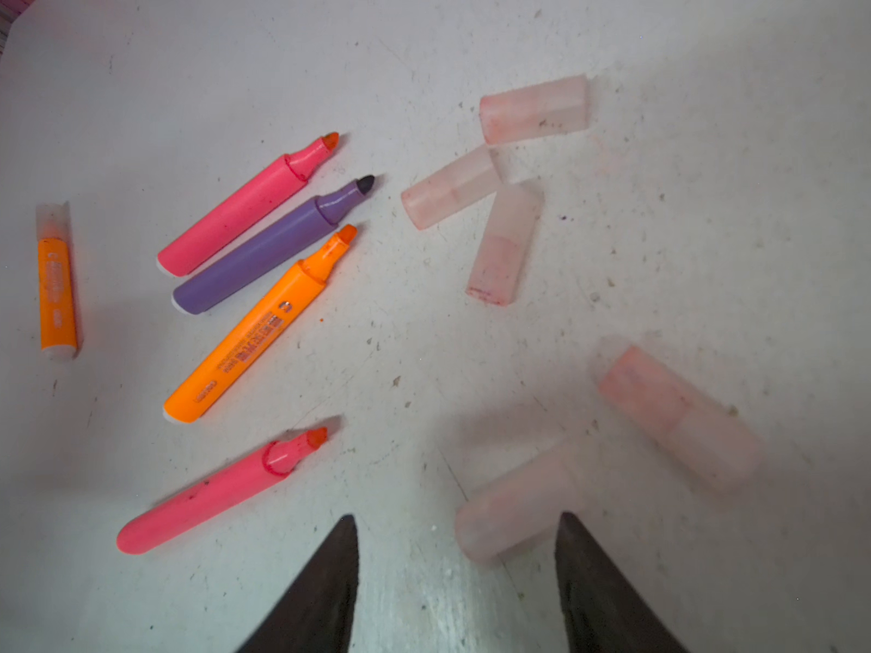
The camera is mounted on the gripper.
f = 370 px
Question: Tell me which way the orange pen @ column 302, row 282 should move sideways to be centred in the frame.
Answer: Right.

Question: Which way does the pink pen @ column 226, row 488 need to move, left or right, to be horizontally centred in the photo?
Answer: Right.

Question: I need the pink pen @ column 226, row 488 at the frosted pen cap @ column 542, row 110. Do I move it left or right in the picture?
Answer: Right.

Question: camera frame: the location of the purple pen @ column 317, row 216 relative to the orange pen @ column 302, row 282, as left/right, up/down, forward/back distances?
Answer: 0.4 centimetres to the right, 2.7 centimetres up, 0.5 centimetres forward.

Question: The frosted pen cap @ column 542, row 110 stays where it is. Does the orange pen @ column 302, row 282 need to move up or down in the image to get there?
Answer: Up.

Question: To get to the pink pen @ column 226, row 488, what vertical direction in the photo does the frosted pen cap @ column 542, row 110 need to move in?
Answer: Down.

